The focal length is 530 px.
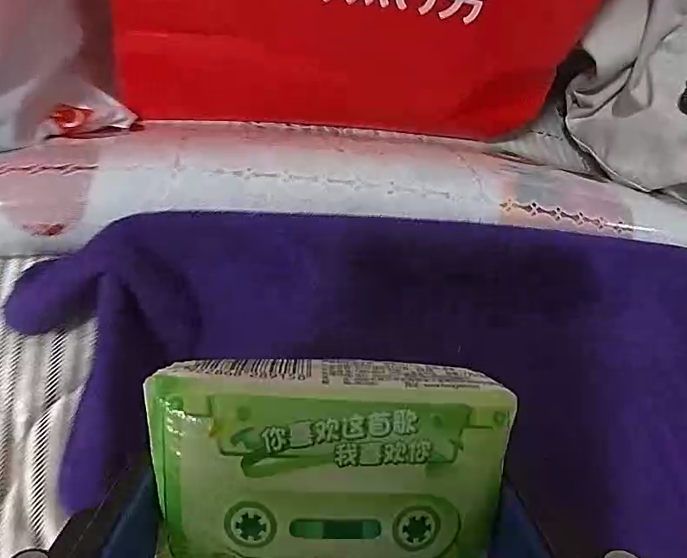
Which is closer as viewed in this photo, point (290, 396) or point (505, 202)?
point (290, 396)

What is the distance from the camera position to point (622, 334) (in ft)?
0.77

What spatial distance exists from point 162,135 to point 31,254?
72 millimetres

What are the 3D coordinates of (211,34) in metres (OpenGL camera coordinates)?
(-0.057, 0.109, -0.212)

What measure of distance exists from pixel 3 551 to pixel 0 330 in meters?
0.08

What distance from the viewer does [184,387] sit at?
9.0cm

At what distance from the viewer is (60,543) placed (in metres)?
0.07

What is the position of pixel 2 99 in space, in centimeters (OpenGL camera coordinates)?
(-13.7, 7.6, -17.5)

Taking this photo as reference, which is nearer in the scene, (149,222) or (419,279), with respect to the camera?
(149,222)

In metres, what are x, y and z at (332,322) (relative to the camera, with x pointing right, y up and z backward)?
(-0.004, -0.016, -0.197)

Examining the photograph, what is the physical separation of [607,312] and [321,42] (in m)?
0.18

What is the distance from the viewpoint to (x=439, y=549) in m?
0.09

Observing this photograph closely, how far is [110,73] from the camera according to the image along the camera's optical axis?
8.95 inches

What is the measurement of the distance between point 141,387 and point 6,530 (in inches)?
2.89

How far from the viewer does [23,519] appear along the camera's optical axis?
5.55 inches

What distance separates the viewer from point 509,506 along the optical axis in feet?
0.30

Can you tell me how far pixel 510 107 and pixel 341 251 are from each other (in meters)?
0.15

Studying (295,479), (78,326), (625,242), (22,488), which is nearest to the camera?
(295,479)

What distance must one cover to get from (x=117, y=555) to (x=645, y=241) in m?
0.26

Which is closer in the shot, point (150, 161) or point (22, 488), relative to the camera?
point (22, 488)

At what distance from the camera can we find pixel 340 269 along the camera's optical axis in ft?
0.63

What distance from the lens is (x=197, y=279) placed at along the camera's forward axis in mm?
176

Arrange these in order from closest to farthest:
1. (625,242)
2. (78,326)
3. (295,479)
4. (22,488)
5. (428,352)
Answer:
(295,479) < (22,488) < (78,326) < (428,352) < (625,242)
